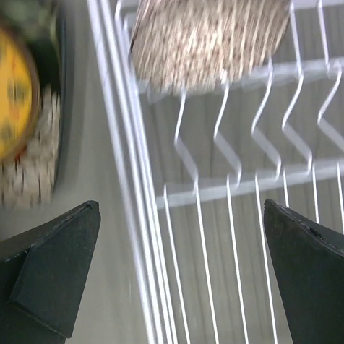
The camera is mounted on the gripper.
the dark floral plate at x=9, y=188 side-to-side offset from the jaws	Left by 16.0 centimetres
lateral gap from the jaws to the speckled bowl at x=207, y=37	Right by 2.1 centimetres
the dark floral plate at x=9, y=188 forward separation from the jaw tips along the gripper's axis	7.3 centimetres
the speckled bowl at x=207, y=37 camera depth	23.1 centimetres
